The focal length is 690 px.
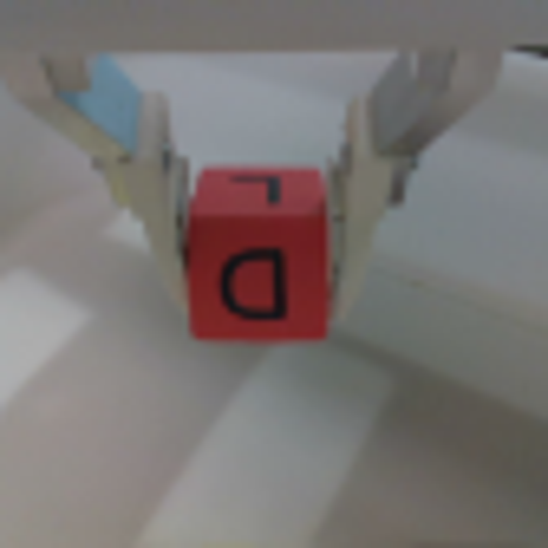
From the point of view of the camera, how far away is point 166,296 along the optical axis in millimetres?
266
